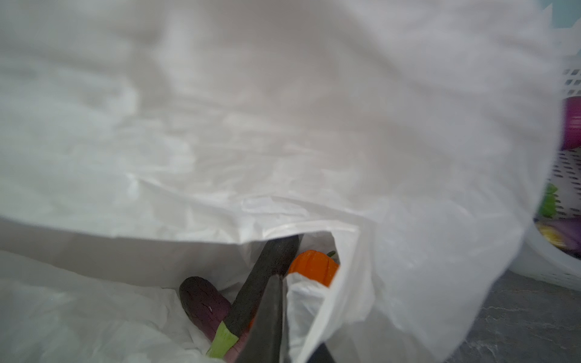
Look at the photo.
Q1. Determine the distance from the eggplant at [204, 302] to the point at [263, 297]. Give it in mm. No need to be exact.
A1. 218mm

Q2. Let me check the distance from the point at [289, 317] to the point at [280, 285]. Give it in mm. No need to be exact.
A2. 17mm

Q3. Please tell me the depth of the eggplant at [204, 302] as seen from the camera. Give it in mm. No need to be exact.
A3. 247mm

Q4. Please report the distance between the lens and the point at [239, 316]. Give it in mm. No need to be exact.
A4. 205mm

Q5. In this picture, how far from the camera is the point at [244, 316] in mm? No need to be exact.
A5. 207mm

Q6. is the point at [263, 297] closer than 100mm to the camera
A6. yes

